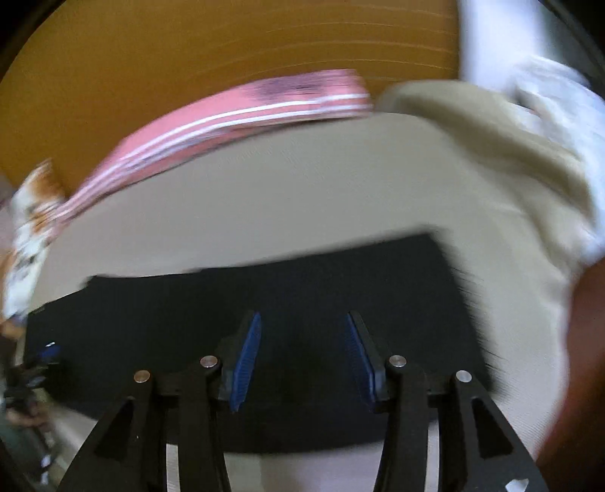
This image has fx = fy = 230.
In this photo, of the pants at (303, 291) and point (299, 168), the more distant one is point (299, 168).
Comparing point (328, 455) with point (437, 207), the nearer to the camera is point (328, 455).
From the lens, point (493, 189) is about 26 cm away.
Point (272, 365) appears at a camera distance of 18 cm.
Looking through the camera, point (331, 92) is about 37 cm away.
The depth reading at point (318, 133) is 39 cm.
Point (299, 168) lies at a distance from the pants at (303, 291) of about 20 cm.
